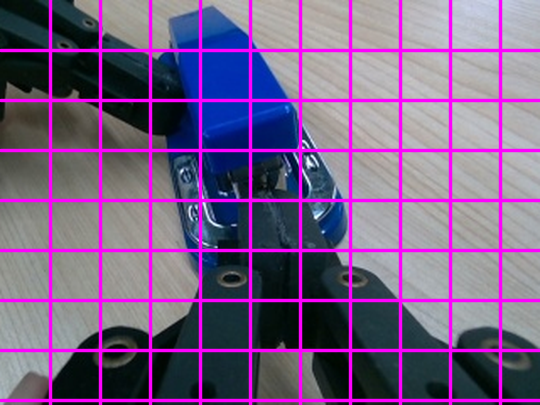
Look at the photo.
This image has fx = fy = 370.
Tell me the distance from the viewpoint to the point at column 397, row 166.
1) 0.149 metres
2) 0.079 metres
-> 1
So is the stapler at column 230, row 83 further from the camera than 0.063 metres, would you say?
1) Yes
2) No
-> 1
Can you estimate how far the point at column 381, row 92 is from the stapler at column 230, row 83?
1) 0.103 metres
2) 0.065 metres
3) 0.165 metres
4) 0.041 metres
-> 1
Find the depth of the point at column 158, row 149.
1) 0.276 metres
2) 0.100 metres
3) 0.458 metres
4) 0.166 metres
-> 4
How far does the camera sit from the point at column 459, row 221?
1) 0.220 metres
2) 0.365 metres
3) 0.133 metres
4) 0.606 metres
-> 3
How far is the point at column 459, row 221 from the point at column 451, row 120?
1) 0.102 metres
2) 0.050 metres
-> 2
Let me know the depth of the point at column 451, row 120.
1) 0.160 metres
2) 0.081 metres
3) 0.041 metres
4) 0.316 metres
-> 1
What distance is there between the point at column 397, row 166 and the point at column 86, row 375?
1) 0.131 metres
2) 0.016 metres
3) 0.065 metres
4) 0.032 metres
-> 1
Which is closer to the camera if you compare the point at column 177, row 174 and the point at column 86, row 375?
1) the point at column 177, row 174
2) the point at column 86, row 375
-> 2
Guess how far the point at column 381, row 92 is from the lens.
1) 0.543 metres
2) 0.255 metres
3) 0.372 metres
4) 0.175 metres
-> 4
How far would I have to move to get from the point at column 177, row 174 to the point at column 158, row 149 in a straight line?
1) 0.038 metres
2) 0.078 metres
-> 1
